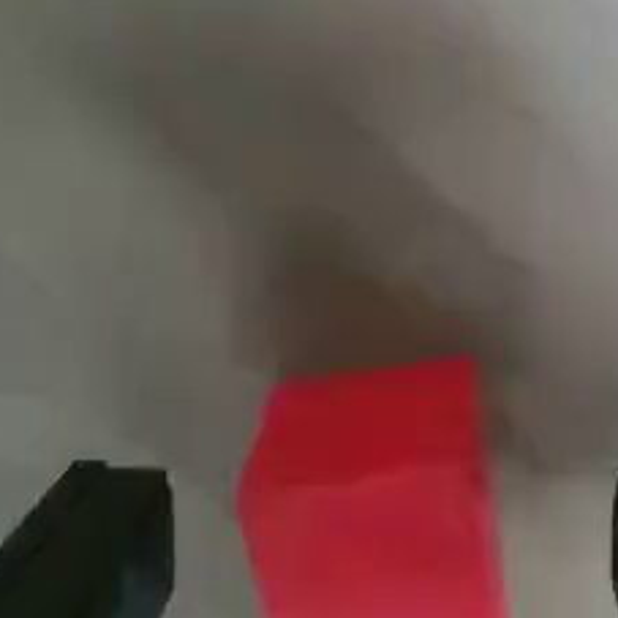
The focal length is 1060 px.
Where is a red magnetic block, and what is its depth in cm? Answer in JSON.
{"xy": [366, 513], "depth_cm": 14.5}
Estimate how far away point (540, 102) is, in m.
0.17
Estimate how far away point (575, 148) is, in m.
0.17
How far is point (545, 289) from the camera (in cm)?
17.3
